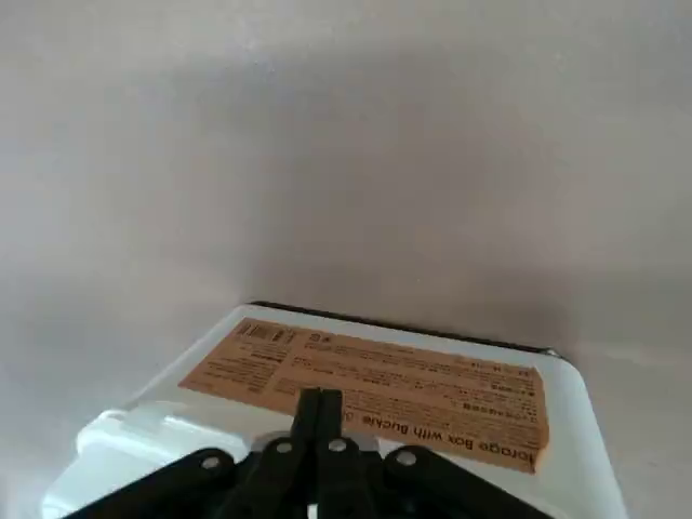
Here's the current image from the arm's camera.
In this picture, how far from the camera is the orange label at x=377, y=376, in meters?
0.191
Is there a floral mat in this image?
No.
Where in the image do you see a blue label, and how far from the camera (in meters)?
No blue label in this image.
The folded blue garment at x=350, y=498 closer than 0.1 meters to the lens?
Not in this picture.
